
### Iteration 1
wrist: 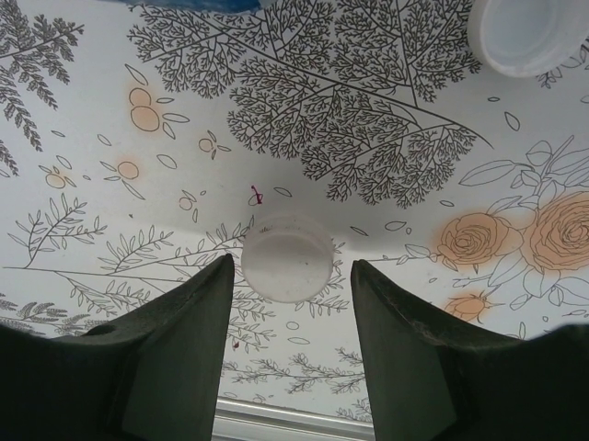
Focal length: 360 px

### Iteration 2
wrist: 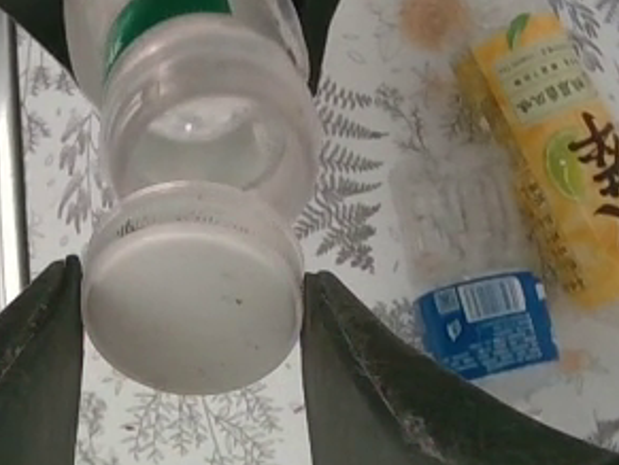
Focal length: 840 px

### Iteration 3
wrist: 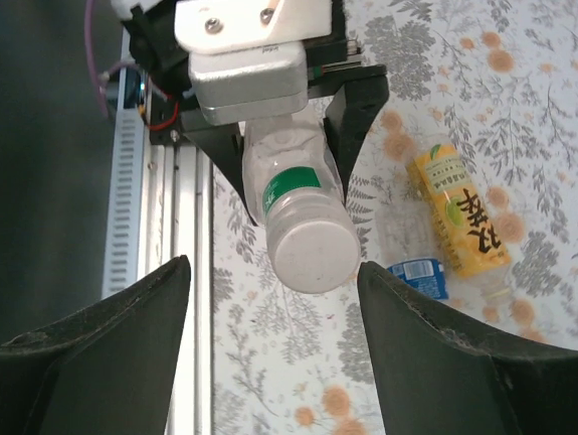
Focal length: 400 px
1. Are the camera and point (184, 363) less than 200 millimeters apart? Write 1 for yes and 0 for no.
0
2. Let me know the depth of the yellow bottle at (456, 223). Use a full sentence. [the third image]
The yellow bottle at (456, 223) appears at a camera distance of 454 millimeters.
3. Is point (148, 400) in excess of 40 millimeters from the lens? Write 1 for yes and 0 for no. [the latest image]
1
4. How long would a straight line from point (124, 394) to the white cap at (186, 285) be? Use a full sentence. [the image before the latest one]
The white cap at (186, 285) lies at a distance from point (124, 394) of about 318 millimeters.
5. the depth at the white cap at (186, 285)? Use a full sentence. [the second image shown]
The distance from the camera to the white cap at (186, 285) is 140 millimeters.
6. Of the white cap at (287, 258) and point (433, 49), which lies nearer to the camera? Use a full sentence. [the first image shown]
Between point (433, 49) and the white cap at (287, 258), the nearer to the camera turns out to be point (433, 49).
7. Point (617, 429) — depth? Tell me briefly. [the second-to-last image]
The scene depth at point (617, 429) is 484 millimeters.
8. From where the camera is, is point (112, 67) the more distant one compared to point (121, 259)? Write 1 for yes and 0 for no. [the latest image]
1
